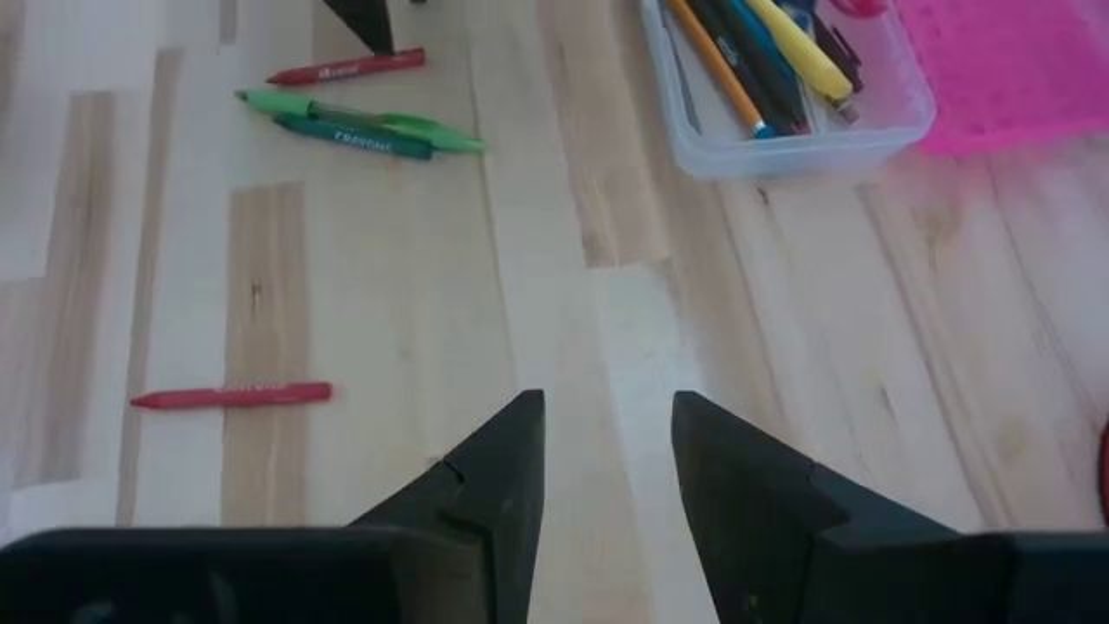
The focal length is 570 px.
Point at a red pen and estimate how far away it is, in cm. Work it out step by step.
Position in the image: (260, 396)
Opposite edges: (130, 402), (331, 391)
Span in the image = √((331 − 130)² + (402 − 391)²) = 201 px
True span ≈ 9.1 cm
Distance from the camera = focal length × true span ÷ span in the image = 570 × 9.1 ÷ 201 = 25.8 cm
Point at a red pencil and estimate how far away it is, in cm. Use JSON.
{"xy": [352, 68], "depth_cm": 31.6}
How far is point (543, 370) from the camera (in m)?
0.267
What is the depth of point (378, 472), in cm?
24.9
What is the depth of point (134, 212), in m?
0.286
